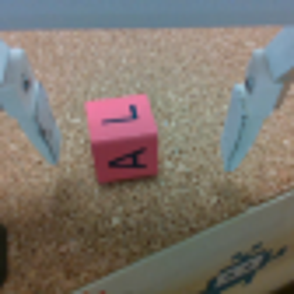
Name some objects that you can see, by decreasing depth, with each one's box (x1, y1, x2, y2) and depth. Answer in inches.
- white printed box: [74, 192, 294, 294]; 10.2 in
- pink letter cube: [84, 94, 158, 182]; 7.5 in

